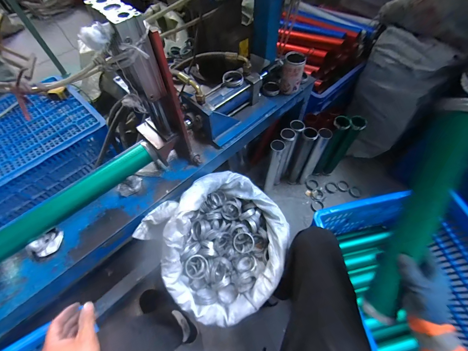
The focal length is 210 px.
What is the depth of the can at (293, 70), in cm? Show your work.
Opposite edges: (297, 52), (287, 94)
Real span ≈ 13.9 cm
Span in pixels = sqrt((297 - 287)^2 + (94 - 52)^2) = 43 px
Distance = focal length * real span / span in pixels = 210 * 13.9 / 43 = 67.9 cm
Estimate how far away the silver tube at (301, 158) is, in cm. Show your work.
Opposite edges: (312, 128), (289, 182)
Real span ≈ 26.1 cm
Span in pixels = sqrt((312 - 289)^2 + (182 - 128)^2) = 59 px
Distance = focal length * real span / span in pixels = 210 * 26.1 / 59 = 92.9 cm
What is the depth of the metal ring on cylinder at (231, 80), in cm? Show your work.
Opposite edges: (222, 79), (243, 79)
Real span ≈ 6.1 cm
Span in pixels = 243 - 222 = 21 px
Distance = focal length * real span / span in pixels = 210 * 6.1 / 21 = 61.0 cm
